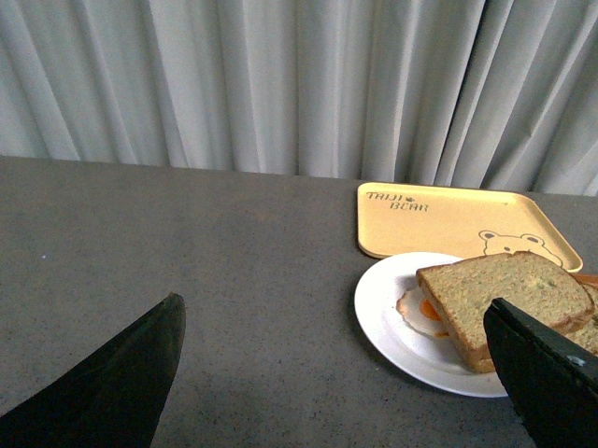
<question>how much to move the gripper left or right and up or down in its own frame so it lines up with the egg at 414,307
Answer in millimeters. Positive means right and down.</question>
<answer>[123, 219]</answer>
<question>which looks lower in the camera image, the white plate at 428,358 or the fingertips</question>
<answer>the white plate at 428,358</answer>
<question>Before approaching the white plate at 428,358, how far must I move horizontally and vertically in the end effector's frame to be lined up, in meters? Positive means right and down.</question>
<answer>[0.122, 0.231]</answer>
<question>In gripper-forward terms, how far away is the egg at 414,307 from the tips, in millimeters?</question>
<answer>244</answer>
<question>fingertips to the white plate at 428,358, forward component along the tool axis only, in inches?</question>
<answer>7.1</answer>
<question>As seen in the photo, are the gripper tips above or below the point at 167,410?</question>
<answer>above</answer>
